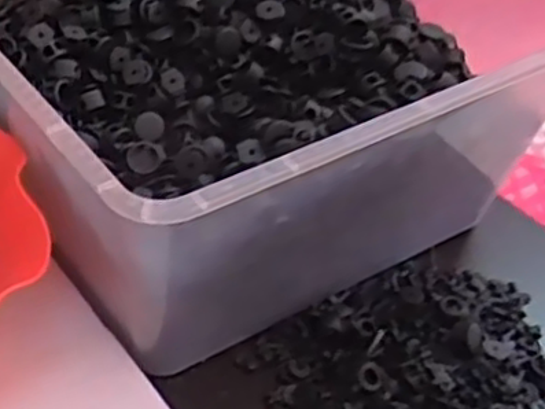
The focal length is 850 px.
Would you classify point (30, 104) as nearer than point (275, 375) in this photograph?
Yes

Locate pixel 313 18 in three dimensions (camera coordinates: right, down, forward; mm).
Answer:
(22, -105, 497)

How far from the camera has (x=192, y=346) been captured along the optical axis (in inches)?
16.77

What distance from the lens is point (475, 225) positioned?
0.54 m

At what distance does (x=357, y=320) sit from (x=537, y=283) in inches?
4.54

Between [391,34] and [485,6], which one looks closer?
[391,34]

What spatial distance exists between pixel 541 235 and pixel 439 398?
16.3 centimetres

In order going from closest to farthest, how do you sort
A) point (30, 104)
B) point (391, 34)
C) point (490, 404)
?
point (30, 104)
point (490, 404)
point (391, 34)

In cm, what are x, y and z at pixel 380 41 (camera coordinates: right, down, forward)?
(5.6, -8.6, 47.5)

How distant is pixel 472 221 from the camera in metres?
0.53

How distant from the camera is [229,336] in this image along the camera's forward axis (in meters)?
0.45

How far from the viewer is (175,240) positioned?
34.6 centimetres

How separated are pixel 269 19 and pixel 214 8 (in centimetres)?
3.2

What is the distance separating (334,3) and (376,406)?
231mm

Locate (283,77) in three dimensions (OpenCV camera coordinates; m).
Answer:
(0.005, -0.071, 0.487)

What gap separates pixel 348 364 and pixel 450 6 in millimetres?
483

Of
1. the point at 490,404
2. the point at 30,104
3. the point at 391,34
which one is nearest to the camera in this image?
the point at 30,104

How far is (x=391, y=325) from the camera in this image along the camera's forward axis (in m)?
0.46

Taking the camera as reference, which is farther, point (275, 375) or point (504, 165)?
point (504, 165)

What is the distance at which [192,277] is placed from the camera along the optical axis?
0.38 metres

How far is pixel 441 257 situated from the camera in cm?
52.0

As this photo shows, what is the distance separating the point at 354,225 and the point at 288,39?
0.407 ft

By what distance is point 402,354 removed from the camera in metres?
0.44
